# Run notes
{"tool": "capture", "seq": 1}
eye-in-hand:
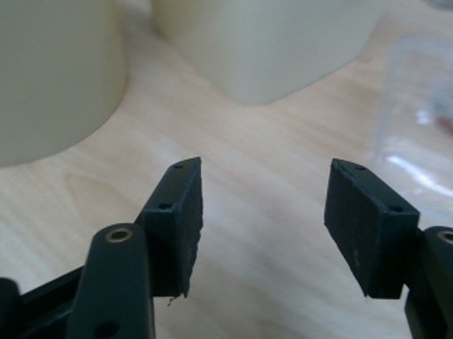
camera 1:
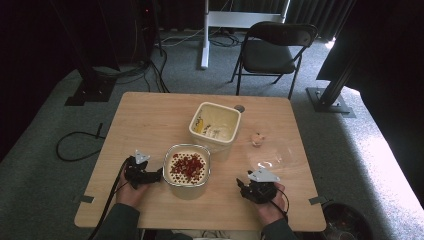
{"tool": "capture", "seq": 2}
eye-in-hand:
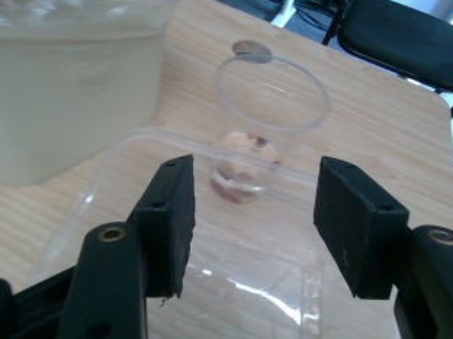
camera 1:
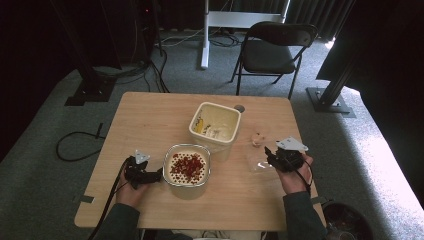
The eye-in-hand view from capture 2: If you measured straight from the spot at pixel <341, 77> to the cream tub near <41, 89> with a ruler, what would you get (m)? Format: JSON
{"estimate_m": 0.329}
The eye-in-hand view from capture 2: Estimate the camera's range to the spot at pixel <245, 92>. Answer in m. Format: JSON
{"estimate_m": 0.328}
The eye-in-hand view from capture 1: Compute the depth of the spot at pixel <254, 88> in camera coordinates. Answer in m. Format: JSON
{"estimate_m": 0.201}
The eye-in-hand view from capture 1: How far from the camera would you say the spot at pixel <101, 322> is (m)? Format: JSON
{"estimate_m": 0.046}
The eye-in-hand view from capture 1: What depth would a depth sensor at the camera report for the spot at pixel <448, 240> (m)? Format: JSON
{"estimate_m": 0.064}
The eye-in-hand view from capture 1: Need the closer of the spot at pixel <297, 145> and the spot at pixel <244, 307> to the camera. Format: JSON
{"estimate": "spot at pixel <244, 307>"}
